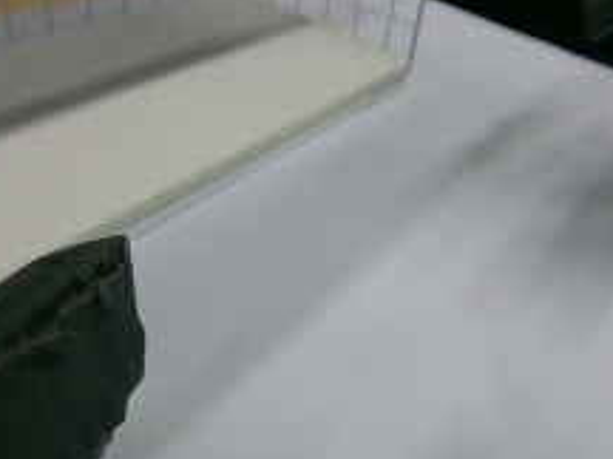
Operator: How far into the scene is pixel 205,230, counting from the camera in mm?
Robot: 278
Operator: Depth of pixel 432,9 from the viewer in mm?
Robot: 538
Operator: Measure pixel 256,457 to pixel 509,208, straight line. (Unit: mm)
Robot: 190
